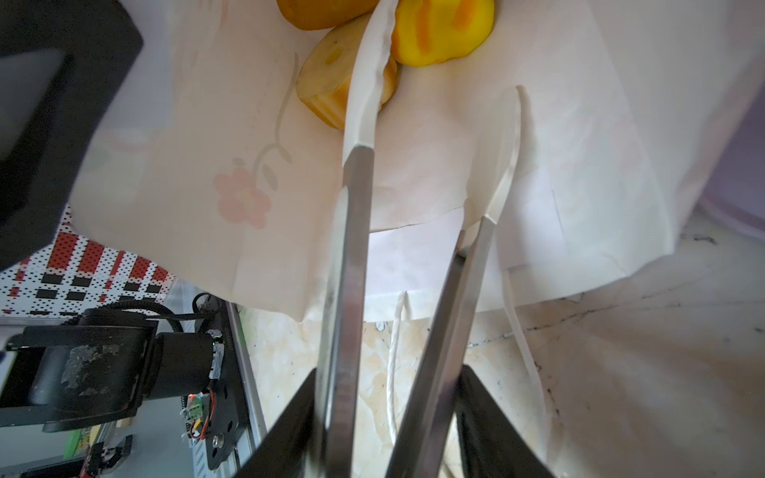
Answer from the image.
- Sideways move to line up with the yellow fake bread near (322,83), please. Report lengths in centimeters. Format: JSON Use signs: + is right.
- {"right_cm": -4.4}
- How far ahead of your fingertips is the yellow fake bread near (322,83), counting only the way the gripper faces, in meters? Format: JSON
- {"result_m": 0.156}
